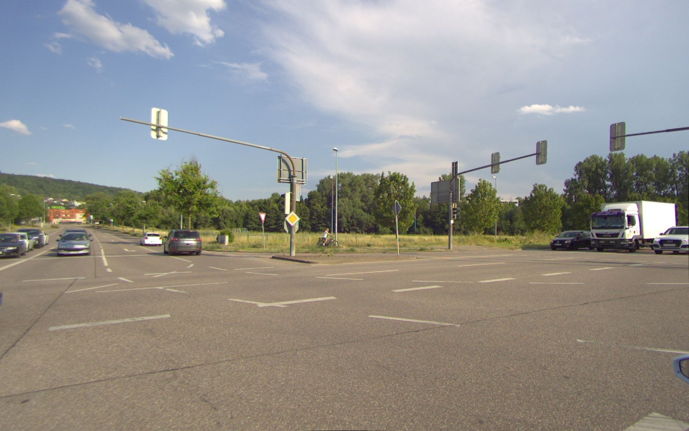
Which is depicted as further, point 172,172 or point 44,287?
point 172,172

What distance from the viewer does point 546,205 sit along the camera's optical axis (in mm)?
58207

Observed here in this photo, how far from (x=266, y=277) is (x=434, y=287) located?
4694 millimetres

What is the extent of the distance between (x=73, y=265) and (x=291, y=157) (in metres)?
10.7

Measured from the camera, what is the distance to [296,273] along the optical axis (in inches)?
429

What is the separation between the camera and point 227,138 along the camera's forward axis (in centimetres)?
1739

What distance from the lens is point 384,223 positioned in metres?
45.1

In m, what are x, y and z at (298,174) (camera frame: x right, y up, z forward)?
(-2.66, 2.33, 19.47)

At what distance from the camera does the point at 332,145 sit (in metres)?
28.7

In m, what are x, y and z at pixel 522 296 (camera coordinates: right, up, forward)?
(3.40, -1.45, 6.85)

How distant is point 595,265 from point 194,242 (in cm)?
2001

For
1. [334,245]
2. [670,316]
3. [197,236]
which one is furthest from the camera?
[334,245]

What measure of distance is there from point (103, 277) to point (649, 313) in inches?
504

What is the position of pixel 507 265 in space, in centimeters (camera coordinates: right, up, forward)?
(576, -165, 1270)

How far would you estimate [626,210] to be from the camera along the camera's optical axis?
78.8ft

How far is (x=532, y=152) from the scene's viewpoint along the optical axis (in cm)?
2132

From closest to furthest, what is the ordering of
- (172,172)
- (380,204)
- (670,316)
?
1. (670,316)
2. (172,172)
3. (380,204)

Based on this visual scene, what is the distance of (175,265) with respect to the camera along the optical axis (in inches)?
532

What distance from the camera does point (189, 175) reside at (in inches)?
1491

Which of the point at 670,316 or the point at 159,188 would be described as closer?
the point at 670,316

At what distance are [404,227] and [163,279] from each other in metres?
36.3

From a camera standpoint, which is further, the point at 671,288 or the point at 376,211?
the point at 376,211

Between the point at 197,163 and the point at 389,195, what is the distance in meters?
21.9
